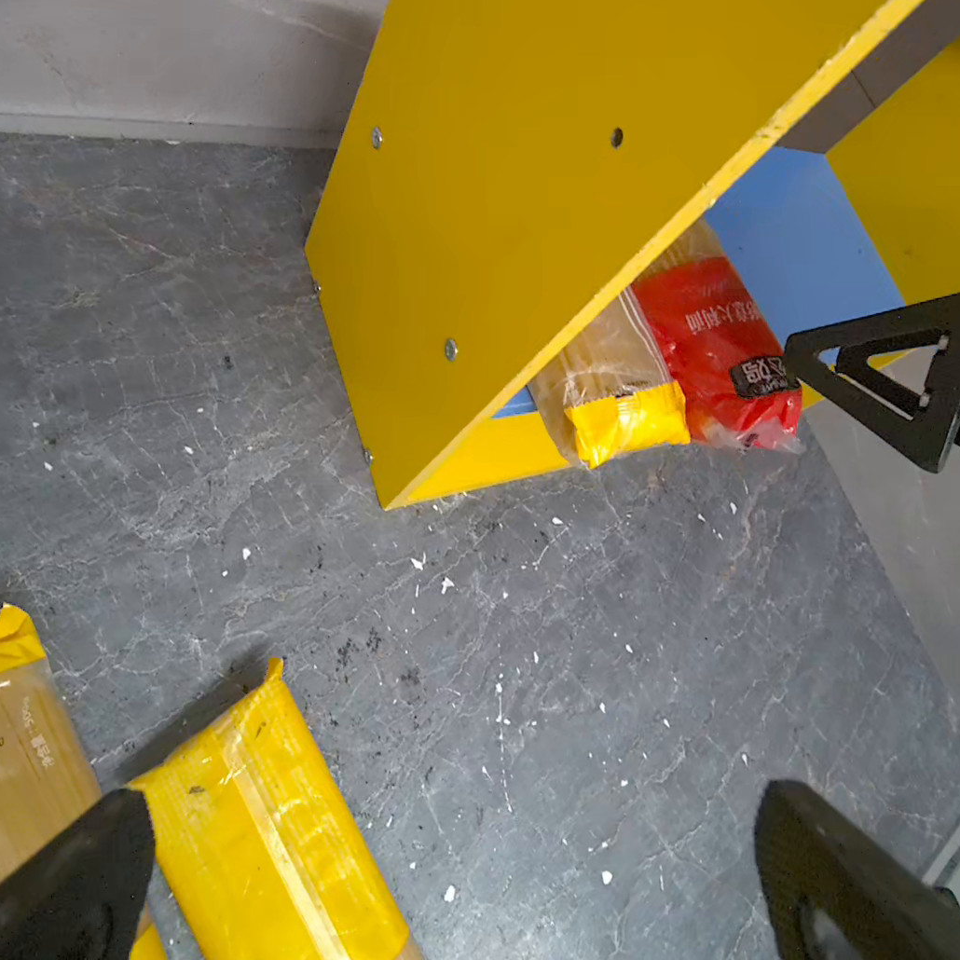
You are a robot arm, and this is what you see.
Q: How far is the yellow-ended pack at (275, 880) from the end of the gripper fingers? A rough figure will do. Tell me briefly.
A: The gap is 26 cm.
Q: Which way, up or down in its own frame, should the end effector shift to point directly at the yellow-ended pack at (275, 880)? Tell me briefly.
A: Shift down.
